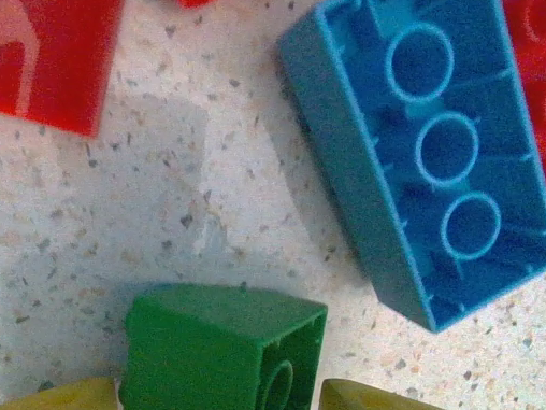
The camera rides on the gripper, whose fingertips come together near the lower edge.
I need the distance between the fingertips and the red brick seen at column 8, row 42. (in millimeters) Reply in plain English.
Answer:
Looks like 79 millimeters.
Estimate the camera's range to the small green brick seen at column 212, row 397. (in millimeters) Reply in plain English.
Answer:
I'd say 73 millimeters.
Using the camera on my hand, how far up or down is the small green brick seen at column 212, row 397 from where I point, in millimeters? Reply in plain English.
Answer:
16 millimeters up in the tool frame.
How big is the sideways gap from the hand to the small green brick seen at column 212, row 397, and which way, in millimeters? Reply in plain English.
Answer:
About 1 millimeter to the left.
